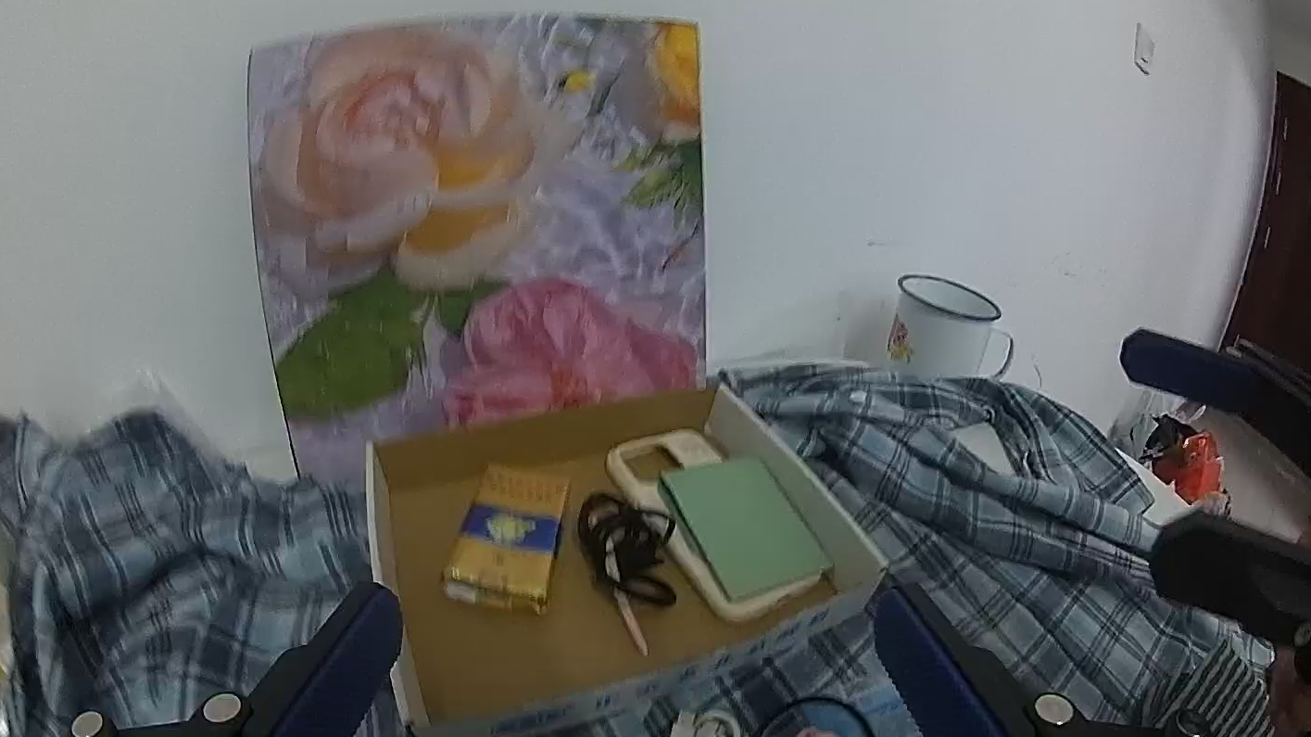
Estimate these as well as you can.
<question>Reading the photo as a north-up map, which of the gold-blue packet at [506, 541] or the white enamel mug would you reach first when walking in from its southern edge?</question>
<answer>The gold-blue packet</answer>
<question>Suppose the gold-blue packet at [506, 541] gets towed away from the white enamel mug. Which side of the gold-blue packet at [506, 541] is at the front, left or right?</question>
<answer>Left</answer>
<question>Of right or left, which half of the picture lacks the part of the blue plaid shirt at [1011, 518]?</question>
<answer>Left</answer>
<question>Relative to the white enamel mug, does the gold-blue packet at [506, 541] belong to the background or the foreground of the shot?</question>
<answer>The foreground</answer>
<question>If this photo were placed immediately to the left of another photo, would the white enamel mug be closer to the join than to this photo's outer edge?</question>
<answer>Yes</answer>
<question>Suppose both were swapped for identical balls at the same spots. Which ball would appear larger, the white enamel mug or the gold-blue packet at [506, 541]?</question>
<answer>The gold-blue packet</answer>
